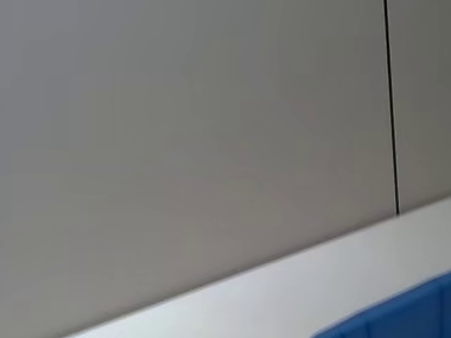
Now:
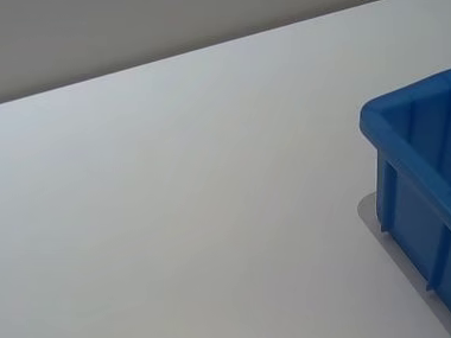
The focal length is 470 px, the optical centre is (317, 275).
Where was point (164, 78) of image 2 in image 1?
[183, 311]
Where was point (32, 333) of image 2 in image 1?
out of view
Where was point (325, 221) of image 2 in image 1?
out of view
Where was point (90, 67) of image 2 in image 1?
[130, 305]
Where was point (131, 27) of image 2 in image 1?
[160, 277]
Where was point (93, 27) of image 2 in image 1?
[134, 280]
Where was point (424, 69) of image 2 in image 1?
[367, 290]
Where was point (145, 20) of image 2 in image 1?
[170, 272]
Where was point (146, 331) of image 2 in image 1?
out of view
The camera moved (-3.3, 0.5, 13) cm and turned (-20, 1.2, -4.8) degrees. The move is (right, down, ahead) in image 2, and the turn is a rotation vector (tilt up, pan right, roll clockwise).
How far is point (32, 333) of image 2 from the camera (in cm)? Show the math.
In image 1: out of view, so can't triangulate
Estimated depth ~ 24.3 cm
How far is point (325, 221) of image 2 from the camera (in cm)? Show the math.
In image 1: out of view, so can't triangulate
Estimated depth ~ 27.9 cm
